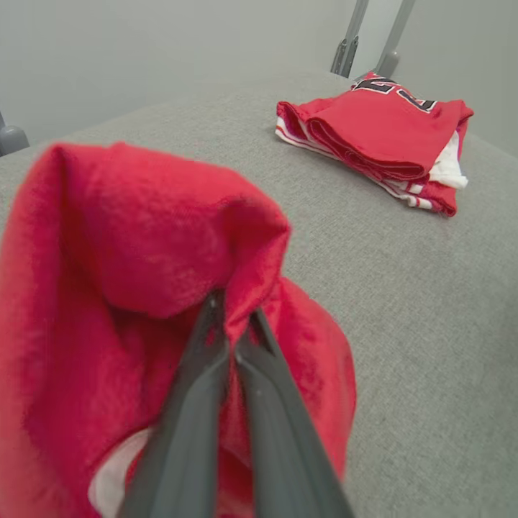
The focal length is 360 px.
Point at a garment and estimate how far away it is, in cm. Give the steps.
Position in the image: (382, 130)
Edge pixels: (278, 104), (456, 160)
Span in the image = sqrt((456 - 278)^2 + (160 - 104)^2) = 187 px
True span: about 17.6 cm
Depth = focal length * true span / span in the image = 360 * 17.6 / 187 = 33.9 cm
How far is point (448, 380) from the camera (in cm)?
20.2
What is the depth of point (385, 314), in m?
0.22
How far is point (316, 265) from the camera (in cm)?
23.9
